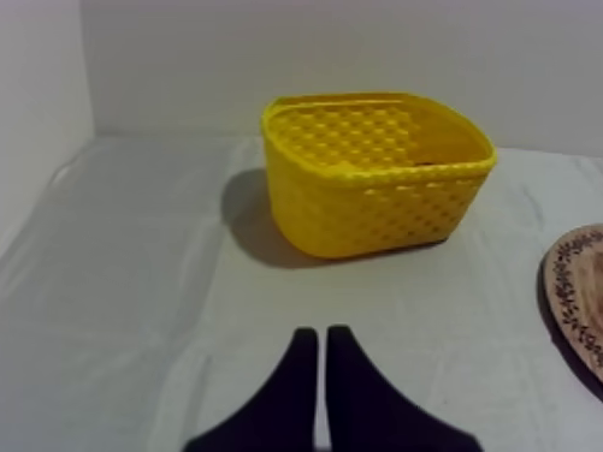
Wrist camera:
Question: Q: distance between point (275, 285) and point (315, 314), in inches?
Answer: about 1.9 in

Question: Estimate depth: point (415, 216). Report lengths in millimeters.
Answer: about 424 mm

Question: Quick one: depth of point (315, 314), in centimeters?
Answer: about 39.0 cm

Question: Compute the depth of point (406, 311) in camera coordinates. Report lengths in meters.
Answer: about 0.393 m

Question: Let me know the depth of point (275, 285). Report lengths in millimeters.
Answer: about 416 mm

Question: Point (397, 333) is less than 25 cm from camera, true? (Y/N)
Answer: N

